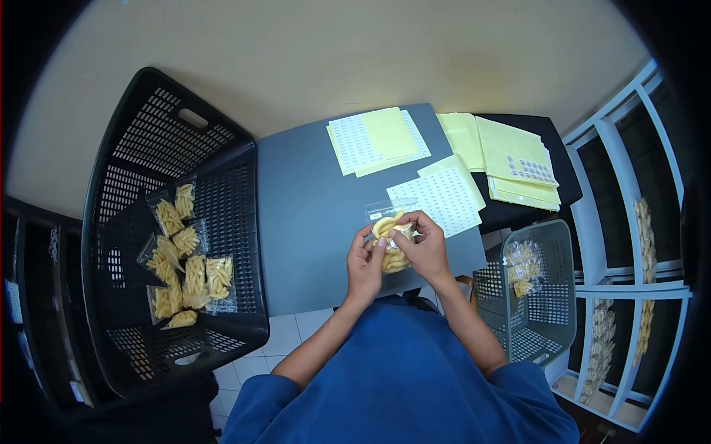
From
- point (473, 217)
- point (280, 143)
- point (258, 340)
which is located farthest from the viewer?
point (280, 143)

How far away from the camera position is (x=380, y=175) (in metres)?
0.554

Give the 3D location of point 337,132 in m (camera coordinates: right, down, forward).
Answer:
(-0.036, -0.277, 0.570)

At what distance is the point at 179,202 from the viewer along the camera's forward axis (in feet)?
1.779

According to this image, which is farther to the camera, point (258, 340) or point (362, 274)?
point (258, 340)

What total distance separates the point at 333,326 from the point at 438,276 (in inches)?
7.71

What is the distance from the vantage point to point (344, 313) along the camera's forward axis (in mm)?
366

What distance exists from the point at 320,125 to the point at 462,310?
0.563 metres

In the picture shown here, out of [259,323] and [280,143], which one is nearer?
[259,323]

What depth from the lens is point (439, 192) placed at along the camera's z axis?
0.529 meters

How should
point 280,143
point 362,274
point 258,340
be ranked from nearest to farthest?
point 362,274 < point 258,340 < point 280,143

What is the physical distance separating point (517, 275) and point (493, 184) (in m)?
0.529

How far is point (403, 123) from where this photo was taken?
0.558 m

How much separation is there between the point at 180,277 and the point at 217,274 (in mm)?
162

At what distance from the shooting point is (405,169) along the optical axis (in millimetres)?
548

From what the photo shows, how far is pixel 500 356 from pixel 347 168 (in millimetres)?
540

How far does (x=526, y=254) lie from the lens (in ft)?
2.679

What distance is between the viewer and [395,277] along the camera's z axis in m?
0.510

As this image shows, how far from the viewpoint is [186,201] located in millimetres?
548

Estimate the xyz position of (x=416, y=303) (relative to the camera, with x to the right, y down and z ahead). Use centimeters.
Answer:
(16.4, 17.1, 53.8)

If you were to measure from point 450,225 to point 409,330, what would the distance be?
0.283 meters

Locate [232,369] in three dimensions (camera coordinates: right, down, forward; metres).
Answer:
(-0.821, 0.928, 1.222)
